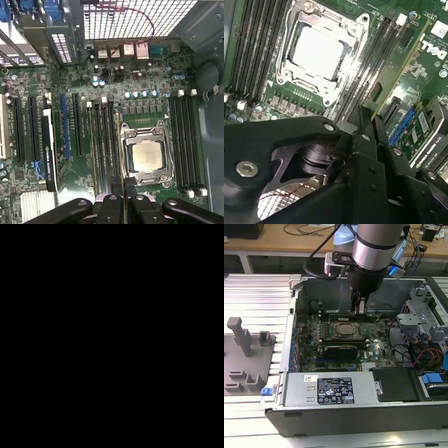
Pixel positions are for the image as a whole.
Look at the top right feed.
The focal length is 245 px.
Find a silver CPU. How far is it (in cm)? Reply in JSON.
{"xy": [316, 51], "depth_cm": 23.9}
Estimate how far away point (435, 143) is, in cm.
20.4
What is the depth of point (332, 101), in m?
0.271
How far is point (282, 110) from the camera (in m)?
0.285
